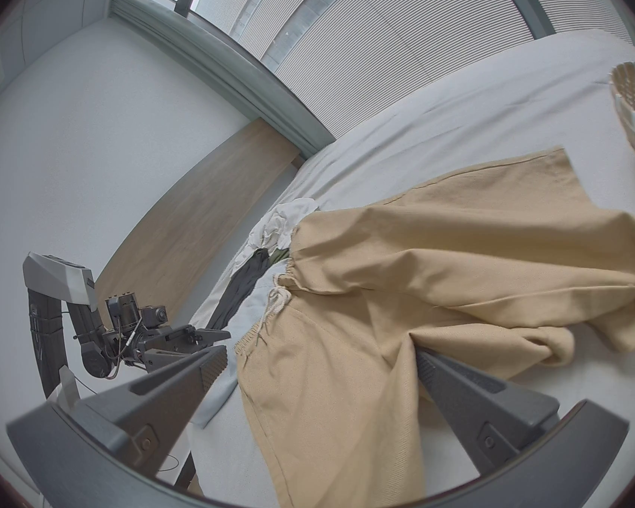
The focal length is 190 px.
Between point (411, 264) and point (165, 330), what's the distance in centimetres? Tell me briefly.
33.6cm
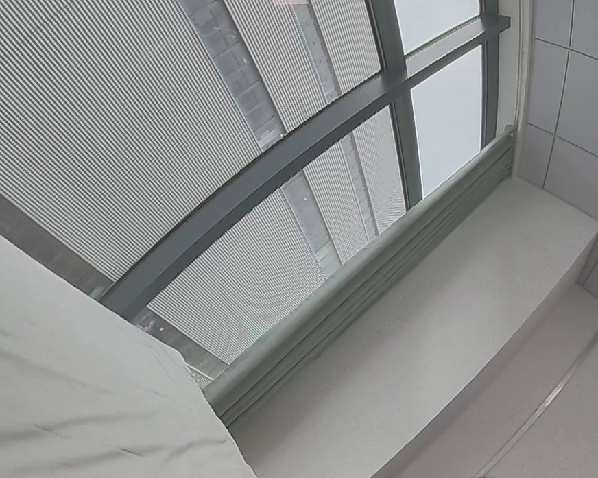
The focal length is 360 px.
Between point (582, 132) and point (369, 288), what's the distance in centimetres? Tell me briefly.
166.7cm
